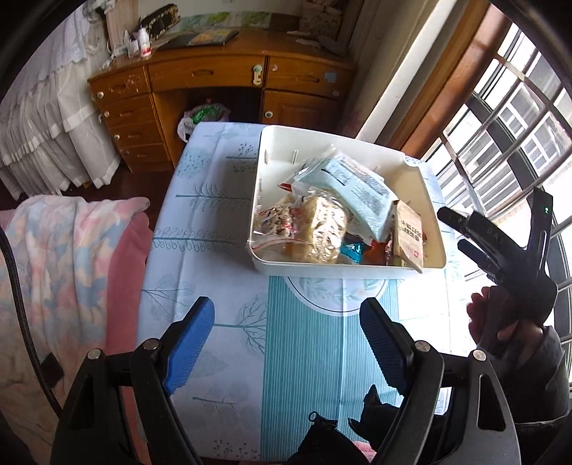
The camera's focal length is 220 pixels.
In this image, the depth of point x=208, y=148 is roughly 16.3 in.
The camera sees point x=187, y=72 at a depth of 23.9 in.
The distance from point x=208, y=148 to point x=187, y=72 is 21.6 in.
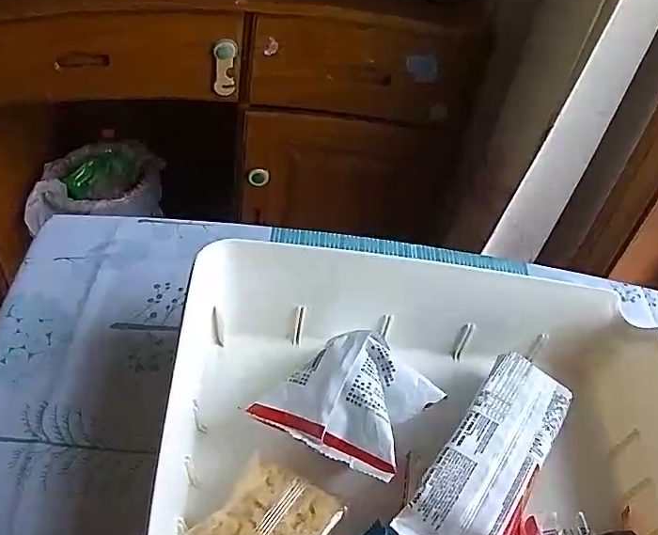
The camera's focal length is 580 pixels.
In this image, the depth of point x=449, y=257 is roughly 19.7 in.
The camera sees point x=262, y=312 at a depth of 15.3 in.
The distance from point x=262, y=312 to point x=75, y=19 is 24.3 in.
